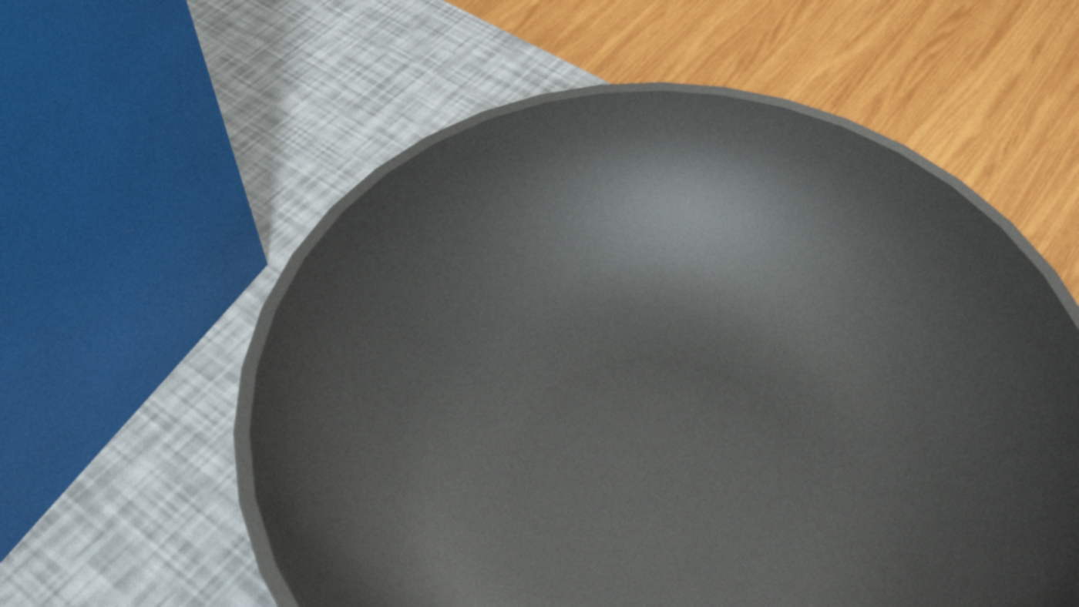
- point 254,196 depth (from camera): 312 mm
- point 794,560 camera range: 243 mm
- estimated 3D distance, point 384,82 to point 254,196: 56 mm
